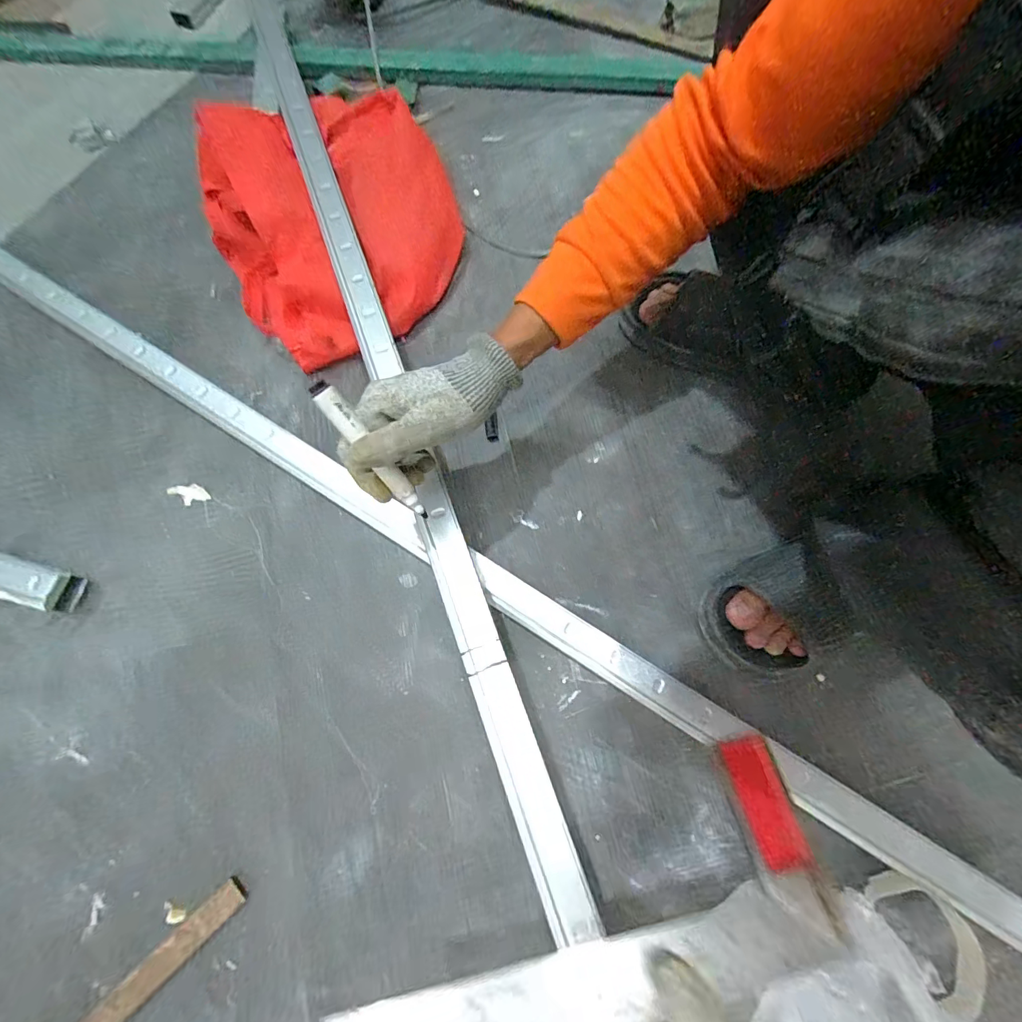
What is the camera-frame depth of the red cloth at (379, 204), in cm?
57.9
